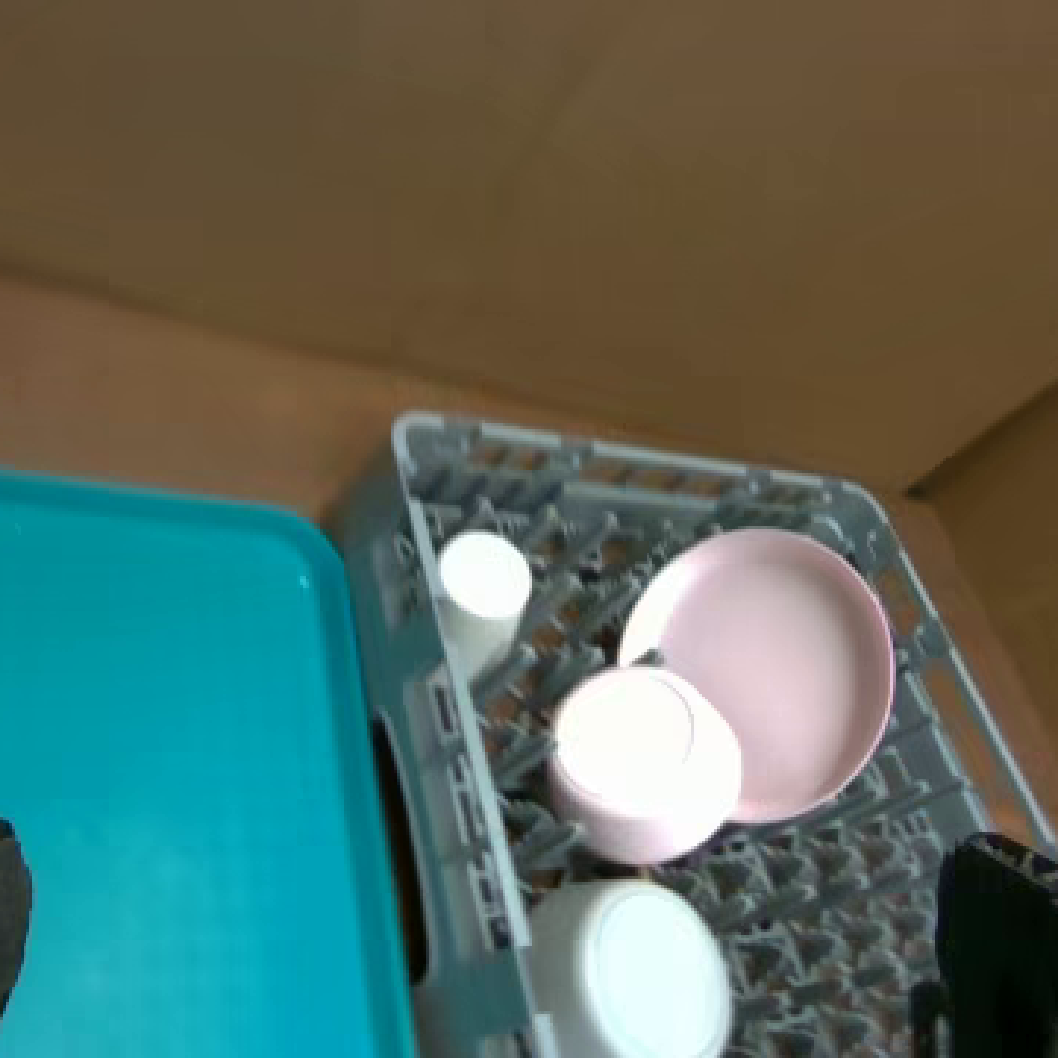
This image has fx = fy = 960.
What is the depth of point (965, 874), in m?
0.09
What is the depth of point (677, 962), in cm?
49.4
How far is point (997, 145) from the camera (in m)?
0.68
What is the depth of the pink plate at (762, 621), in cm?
61.2
